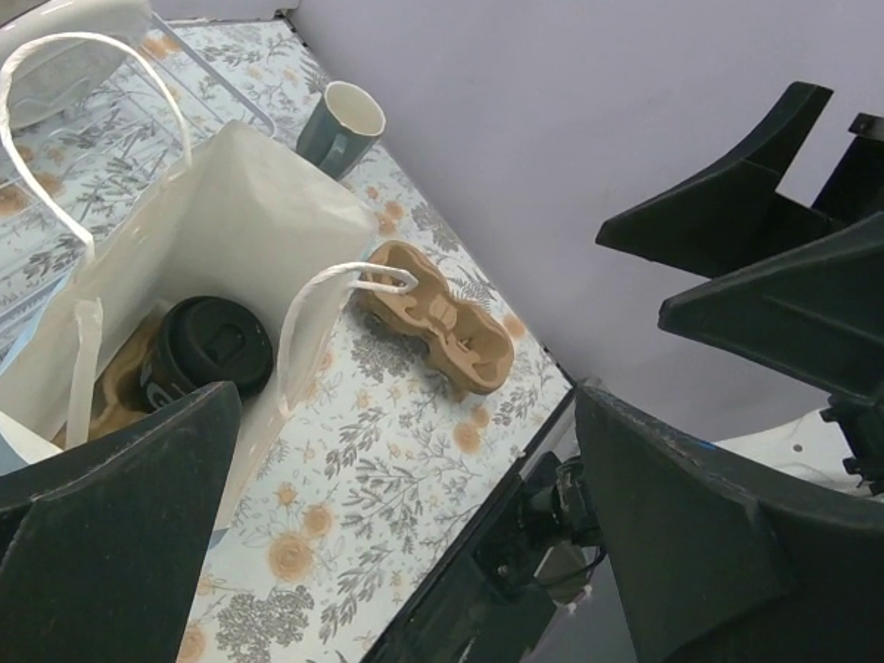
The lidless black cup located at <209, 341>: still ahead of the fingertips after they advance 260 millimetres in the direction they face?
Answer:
no
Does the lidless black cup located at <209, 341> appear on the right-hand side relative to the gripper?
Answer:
no
